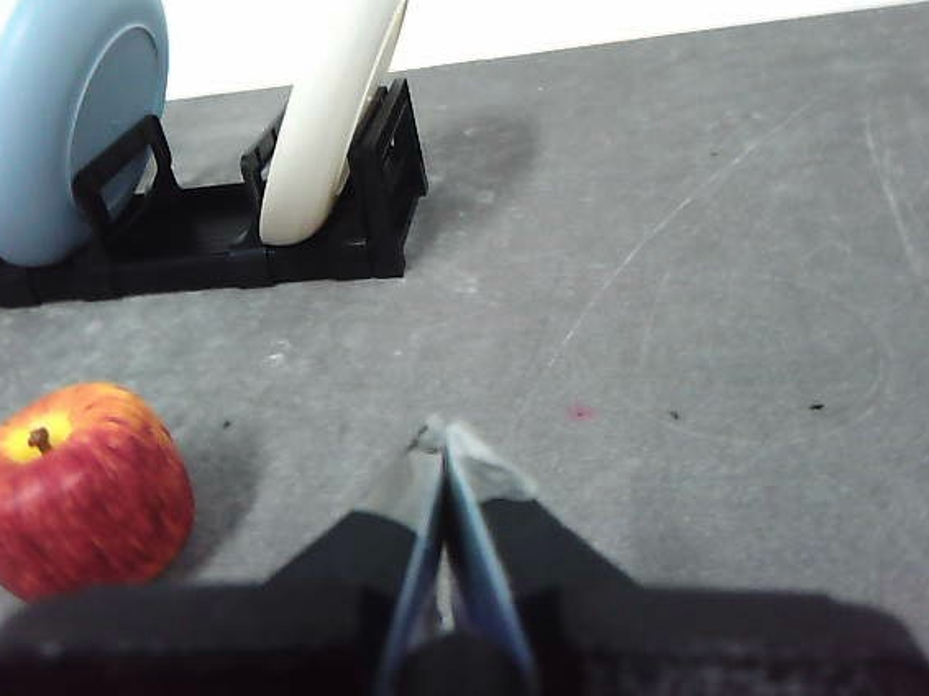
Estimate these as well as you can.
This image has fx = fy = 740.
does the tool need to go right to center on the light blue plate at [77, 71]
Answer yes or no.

No.

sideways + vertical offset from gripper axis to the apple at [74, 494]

In gripper coordinates, pointing the fingers straight at the apple at [74, 494] calls for a shift of 114 mm to the left and 67 mm down.

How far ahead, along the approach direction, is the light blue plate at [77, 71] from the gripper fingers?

Around 282 mm to go.

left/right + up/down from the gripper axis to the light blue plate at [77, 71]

Go 187 mm to the left and 44 mm up.

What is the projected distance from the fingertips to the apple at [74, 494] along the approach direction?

Close to 77 mm.

